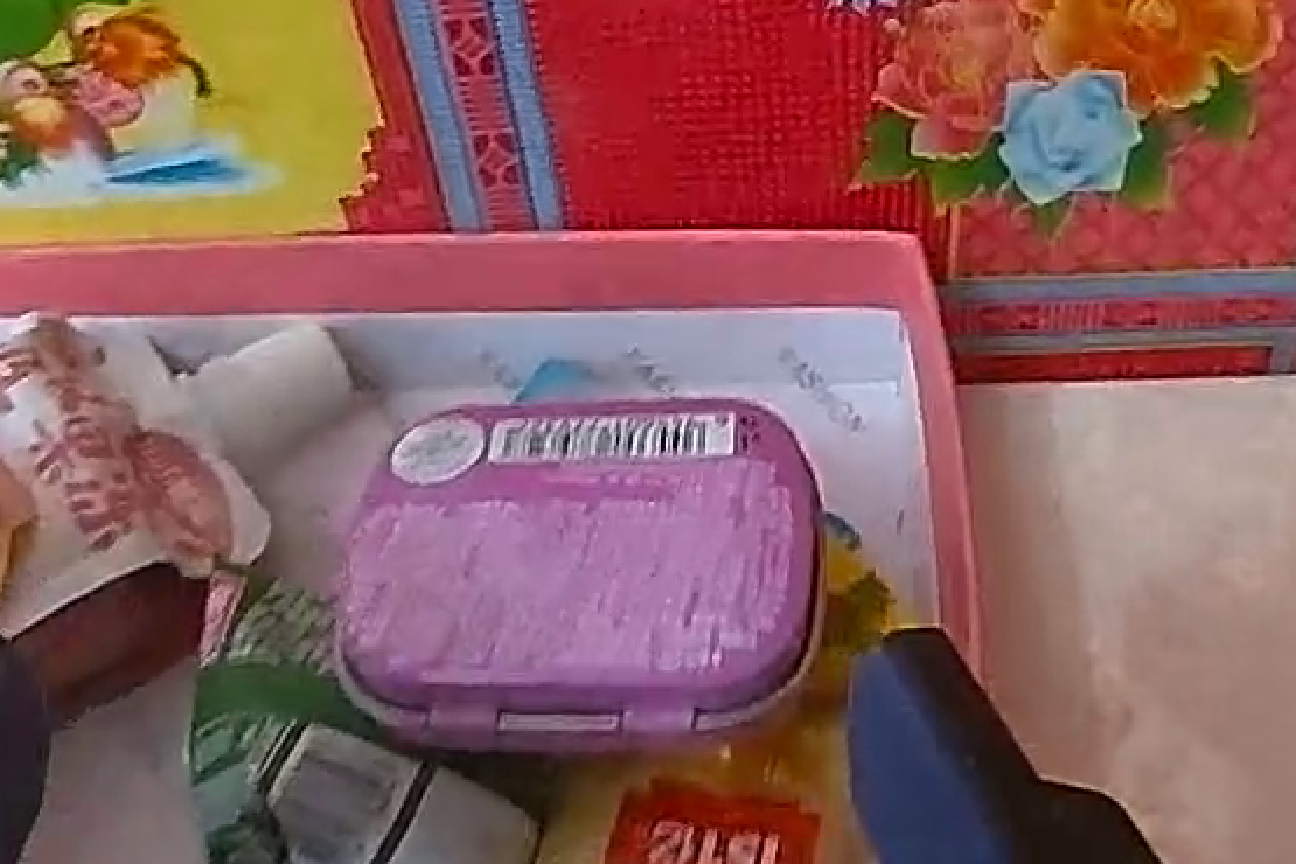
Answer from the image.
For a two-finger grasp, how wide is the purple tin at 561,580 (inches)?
2.2 inches
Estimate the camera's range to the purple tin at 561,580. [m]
0.164 meters
